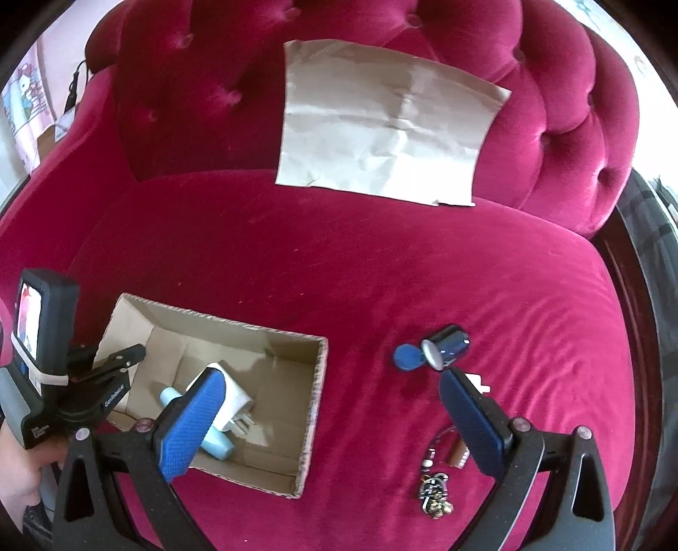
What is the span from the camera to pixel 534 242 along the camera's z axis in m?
0.33

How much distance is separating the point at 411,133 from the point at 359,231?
0.592 feet

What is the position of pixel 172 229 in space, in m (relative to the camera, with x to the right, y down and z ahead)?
(-0.241, -0.094, 0.323)

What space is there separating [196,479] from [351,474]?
0.492 ft

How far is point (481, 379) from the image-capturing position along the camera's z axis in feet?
0.78

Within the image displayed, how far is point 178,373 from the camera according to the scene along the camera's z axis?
0.23m

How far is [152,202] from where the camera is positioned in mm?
358

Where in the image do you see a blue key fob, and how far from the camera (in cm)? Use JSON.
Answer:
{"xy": [409, 357], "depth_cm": 24.5}

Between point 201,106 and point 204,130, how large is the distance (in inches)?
1.89

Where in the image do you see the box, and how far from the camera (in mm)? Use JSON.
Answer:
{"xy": [237, 335], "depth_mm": 208}

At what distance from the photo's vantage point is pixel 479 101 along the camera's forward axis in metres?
0.25

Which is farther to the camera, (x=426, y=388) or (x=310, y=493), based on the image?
(x=426, y=388)

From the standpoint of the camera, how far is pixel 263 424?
21.0 cm

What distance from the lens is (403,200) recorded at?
359 mm

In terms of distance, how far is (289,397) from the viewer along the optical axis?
0.734 ft

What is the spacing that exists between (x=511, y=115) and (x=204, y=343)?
528mm

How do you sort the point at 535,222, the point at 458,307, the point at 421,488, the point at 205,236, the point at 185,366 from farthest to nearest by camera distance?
1. the point at 535,222
2. the point at 205,236
3. the point at 458,307
4. the point at 185,366
5. the point at 421,488

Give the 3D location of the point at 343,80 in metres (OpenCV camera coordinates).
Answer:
(0.011, -0.289, 0.266)

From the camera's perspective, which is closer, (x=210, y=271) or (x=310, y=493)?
(x=310, y=493)

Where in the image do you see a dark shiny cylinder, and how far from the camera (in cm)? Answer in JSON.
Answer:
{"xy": [449, 343], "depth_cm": 22.1}
